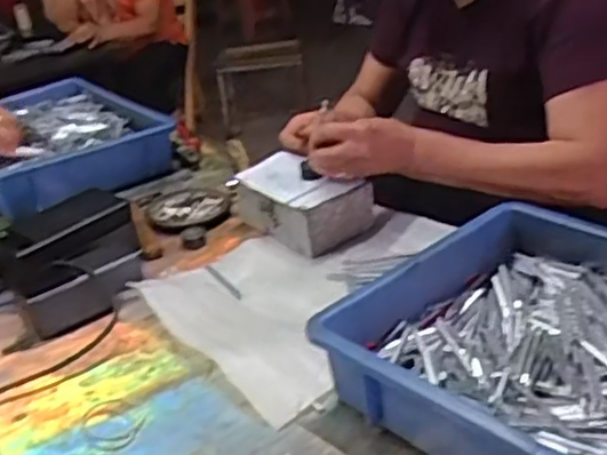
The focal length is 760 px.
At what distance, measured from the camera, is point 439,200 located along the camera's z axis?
2.895 feet

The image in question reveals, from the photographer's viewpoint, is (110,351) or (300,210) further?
(300,210)

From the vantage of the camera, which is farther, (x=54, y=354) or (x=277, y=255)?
(x=277, y=255)

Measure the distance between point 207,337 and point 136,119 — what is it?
0.540 metres

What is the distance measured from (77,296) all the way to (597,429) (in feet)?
1.598

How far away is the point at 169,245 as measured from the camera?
0.881 m

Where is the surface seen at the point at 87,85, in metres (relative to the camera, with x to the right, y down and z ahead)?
(-0.370, -0.244, 1.289)

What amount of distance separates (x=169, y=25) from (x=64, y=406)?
1780 millimetres

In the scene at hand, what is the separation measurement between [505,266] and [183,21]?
1.829m

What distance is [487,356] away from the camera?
2.070 feet

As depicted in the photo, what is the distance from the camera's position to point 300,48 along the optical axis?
7.766 feet

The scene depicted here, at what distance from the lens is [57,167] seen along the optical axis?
1016 millimetres

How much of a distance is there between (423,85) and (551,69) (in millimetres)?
164

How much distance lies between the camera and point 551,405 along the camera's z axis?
55.2 centimetres

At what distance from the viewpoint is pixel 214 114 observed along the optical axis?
2691 millimetres

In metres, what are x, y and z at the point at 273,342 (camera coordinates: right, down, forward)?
(-0.027, 0.105, 0.691)

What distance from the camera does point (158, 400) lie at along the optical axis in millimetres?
660

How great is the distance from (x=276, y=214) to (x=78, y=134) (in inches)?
17.33

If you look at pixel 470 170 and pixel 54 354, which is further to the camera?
pixel 470 170

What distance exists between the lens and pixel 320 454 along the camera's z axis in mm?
579

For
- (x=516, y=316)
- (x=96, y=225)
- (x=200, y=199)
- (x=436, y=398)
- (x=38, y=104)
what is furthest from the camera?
(x=38, y=104)

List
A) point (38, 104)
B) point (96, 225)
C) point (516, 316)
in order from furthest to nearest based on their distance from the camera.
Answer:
1. point (38, 104)
2. point (96, 225)
3. point (516, 316)

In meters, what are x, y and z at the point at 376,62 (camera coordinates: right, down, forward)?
(0.104, -0.236, 1.087)
